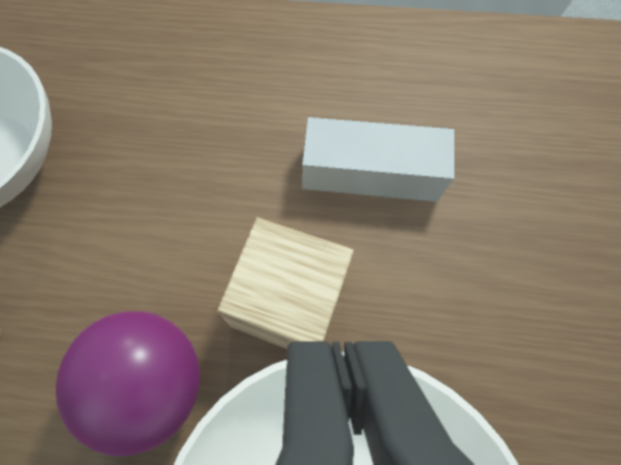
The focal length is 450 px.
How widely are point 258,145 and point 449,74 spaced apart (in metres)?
0.143

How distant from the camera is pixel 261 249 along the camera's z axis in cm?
22.2

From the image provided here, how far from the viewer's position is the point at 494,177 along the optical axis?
0.298 meters

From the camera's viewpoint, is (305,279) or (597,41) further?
(597,41)

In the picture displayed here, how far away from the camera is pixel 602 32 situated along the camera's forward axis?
13.44 inches

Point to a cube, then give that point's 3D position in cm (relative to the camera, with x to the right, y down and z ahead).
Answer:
[285, 284], at (-1.3, 2.5, 21.6)

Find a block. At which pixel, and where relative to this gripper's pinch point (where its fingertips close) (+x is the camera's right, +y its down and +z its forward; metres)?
(378, 159), offset (0.032, -0.070, 0.163)

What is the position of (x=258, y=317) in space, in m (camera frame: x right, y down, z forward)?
(-0.025, 0.040, 0.210)

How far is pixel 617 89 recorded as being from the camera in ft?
1.064

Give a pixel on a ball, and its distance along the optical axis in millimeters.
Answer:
(127, 382), 184 millimeters

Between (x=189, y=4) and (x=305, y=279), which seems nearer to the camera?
(x=305, y=279)

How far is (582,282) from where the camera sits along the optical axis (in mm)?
276

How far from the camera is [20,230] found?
273mm

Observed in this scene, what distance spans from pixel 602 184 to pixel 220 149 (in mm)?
241

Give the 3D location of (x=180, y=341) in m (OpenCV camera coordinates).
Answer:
(-0.062, 0.052, 0.210)

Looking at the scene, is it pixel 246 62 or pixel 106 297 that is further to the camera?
pixel 246 62

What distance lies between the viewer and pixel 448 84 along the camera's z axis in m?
0.322

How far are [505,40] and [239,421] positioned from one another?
310 millimetres

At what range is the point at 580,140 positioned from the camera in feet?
1.015

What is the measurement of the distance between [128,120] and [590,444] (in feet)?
1.088
